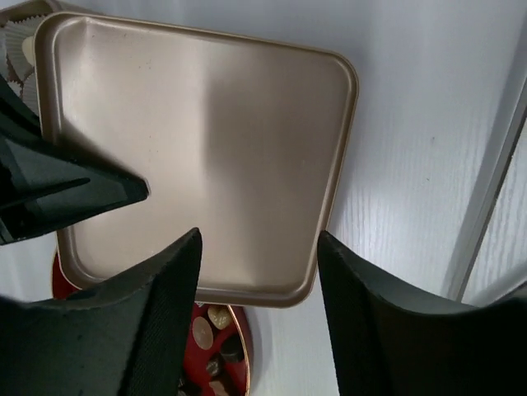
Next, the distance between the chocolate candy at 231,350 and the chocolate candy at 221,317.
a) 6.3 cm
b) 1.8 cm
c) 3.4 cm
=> c)
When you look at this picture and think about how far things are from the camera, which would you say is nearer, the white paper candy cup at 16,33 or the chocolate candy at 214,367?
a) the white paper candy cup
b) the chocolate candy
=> a)
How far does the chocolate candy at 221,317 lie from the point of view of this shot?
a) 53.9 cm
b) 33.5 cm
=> b)
